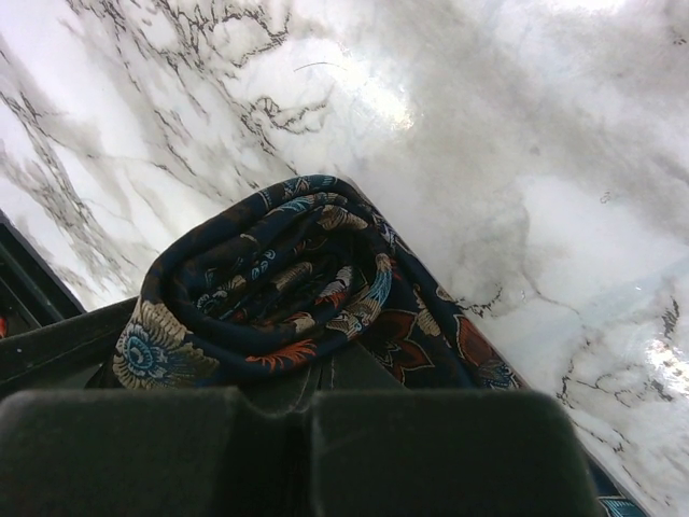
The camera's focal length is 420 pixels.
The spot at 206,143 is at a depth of 6.3 in.
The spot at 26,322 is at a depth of 12.1 in.
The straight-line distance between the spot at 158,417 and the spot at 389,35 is 4.3 in.
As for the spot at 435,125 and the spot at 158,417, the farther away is the spot at 435,125.
